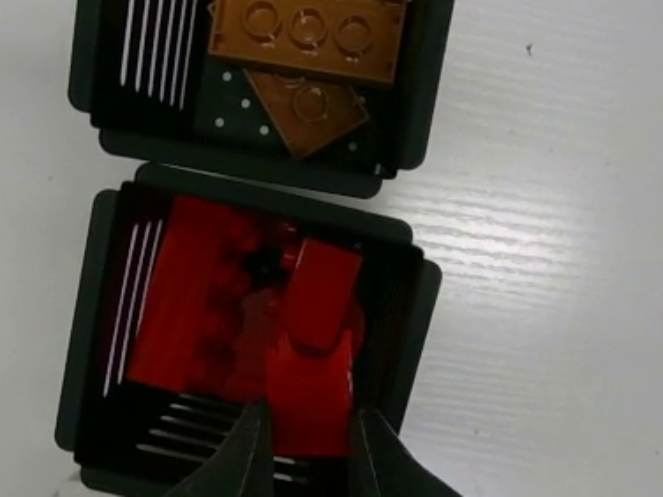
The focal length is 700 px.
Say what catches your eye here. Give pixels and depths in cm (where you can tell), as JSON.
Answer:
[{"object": "black container", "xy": [87, 333], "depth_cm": 17.1}, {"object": "red lego", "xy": [314, 348]}]

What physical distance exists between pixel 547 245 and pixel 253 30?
0.135 metres

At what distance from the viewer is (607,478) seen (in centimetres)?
27.9

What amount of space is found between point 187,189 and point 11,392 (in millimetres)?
167

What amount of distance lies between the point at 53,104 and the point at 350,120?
0.114 meters

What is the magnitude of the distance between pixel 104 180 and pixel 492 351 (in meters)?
0.167

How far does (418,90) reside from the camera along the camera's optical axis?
16.3cm

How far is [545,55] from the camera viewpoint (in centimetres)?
26.5

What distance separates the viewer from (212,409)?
231 millimetres

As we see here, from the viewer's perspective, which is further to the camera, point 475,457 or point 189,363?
point 475,457

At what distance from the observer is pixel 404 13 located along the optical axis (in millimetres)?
239

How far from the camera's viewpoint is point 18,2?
267mm

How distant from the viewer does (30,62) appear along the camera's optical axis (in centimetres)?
26.9

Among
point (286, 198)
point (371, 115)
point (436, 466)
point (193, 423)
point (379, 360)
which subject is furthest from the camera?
point (436, 466)

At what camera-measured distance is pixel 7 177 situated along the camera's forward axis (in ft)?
0.896

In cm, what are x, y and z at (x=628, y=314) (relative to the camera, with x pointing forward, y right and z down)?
(27.3, 11.7, 2.6)

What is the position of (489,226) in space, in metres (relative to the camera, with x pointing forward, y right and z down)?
(0.271, 0.061, -0.008)

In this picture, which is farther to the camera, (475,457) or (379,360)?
(475,457)
